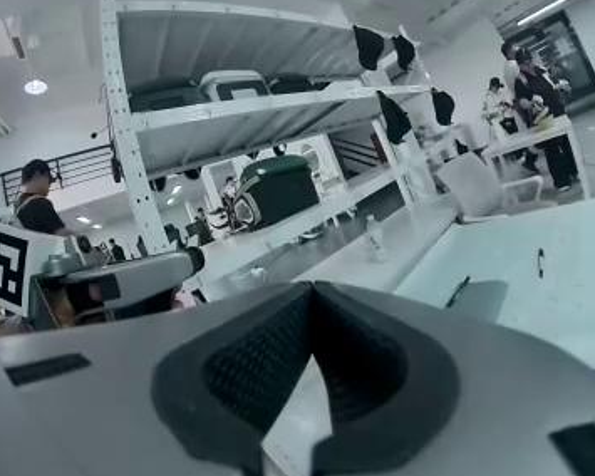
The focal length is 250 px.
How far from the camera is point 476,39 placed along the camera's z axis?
3.179 m

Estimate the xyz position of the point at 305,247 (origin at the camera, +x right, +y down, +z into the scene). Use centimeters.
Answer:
(13.1, 15.0, 410.3)

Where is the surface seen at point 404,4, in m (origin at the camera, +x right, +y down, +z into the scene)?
(1.466, -3.096, 2.270)

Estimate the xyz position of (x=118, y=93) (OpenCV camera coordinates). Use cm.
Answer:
(-49.3, -34.8, 52.6)

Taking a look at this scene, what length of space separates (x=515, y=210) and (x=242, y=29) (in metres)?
1.904

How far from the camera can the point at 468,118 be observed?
4.106 meters

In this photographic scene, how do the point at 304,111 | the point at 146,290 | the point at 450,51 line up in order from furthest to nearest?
the point at 450,51
the point at 304,111
the point at 146,290

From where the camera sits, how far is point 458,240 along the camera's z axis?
972 millimetres

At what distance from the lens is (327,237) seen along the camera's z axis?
13.624 ft

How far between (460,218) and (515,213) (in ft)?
1.246

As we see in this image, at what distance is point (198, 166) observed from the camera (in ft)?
3.966

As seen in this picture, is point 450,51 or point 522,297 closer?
point 522,297

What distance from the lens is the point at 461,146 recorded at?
5.022 feet

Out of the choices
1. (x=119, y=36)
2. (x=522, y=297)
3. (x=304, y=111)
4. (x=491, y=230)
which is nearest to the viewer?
(x=522, y=297)

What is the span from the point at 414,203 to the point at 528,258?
59.17 inches

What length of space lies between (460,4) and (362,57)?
3699 millimetres

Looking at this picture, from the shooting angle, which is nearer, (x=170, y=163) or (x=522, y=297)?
(x=522, y=297)

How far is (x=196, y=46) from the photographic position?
0.851 metres

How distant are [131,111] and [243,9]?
0.587m

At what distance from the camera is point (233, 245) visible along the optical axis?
0.791m

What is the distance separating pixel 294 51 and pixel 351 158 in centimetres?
420.8

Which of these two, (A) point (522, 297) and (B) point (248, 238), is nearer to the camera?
(A) point (522, 297)

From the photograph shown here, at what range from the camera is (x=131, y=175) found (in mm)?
560
